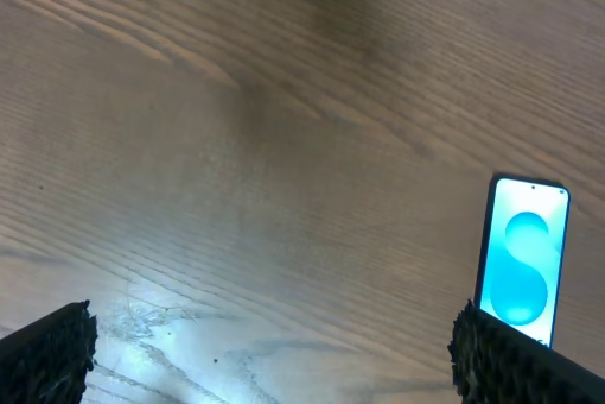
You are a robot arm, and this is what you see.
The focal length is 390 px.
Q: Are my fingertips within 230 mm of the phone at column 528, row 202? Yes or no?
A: No.
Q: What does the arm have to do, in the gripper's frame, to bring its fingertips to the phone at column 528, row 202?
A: Right 227 mm, then down 89 mm, then forward 235 mm.
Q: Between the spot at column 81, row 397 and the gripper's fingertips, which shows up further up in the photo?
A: The gripper's fingertips.
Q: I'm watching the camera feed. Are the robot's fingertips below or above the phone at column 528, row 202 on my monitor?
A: Below.
